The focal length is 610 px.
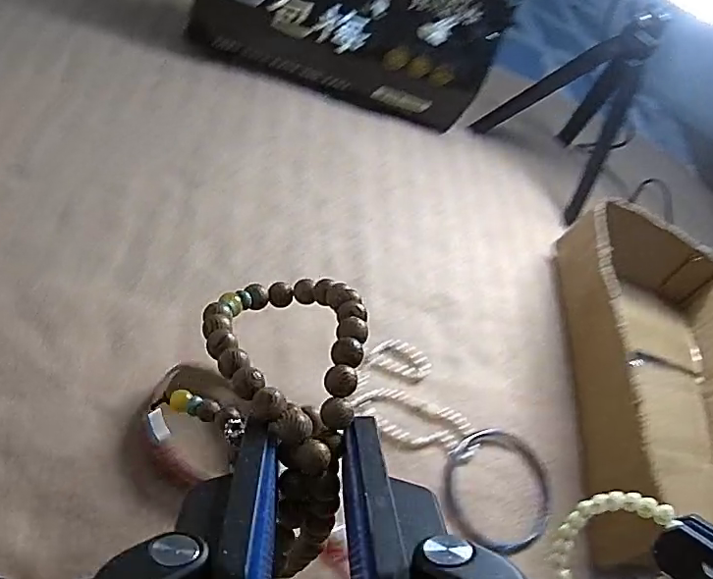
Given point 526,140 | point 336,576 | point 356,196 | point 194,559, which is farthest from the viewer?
point 526,140

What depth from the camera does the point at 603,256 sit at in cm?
37.4

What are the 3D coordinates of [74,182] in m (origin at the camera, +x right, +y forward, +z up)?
(-0.159, 0.313, 0.061)

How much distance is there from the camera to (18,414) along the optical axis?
23.2 cm

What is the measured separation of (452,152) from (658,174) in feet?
1.135

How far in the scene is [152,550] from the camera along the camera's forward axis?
7.7cm

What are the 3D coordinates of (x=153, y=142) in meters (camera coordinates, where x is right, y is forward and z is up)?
(-0.126, 0.356, 0.092)

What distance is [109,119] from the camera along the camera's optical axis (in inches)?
13.84

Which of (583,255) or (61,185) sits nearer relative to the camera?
(61,185)

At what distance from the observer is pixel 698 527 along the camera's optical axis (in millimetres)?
184

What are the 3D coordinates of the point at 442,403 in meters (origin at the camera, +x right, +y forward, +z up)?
(0.049, 0.334, -0.064)

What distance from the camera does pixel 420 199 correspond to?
43.1 centimetres

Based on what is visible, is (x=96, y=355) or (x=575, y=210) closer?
(x=96, y=355)

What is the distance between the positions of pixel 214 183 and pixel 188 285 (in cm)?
8.0

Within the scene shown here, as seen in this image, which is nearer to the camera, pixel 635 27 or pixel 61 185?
pixel 61 185

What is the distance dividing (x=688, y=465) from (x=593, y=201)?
267 mm

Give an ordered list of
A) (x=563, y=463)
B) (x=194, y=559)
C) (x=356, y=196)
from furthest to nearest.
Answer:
(x=356, y=196)
(x=563, y=463)
(x=194, y=559)

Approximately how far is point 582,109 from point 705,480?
0.357m

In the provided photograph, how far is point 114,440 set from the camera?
24.7 cm

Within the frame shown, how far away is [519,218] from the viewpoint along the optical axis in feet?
1.547

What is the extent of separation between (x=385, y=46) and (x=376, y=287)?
0.194m

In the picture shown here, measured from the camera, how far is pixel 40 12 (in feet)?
1.251

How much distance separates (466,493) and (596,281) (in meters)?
0.167
